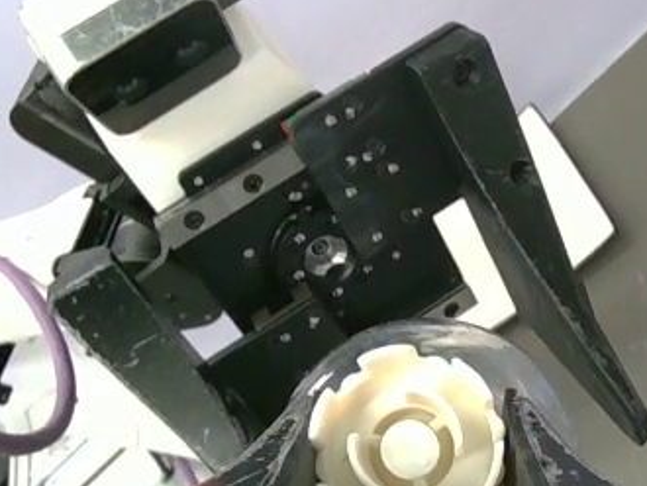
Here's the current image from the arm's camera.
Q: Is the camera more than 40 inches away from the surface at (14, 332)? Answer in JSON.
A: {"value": false}
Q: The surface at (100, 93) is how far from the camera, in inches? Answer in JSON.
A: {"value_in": 7.9}
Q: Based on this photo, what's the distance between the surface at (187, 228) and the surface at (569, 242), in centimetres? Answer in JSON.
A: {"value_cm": 48.0}
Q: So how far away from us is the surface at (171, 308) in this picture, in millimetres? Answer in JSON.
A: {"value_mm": 243}
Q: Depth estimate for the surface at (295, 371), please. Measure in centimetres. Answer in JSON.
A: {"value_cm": 24.7}
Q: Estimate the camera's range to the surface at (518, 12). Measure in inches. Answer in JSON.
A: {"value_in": 30.4}
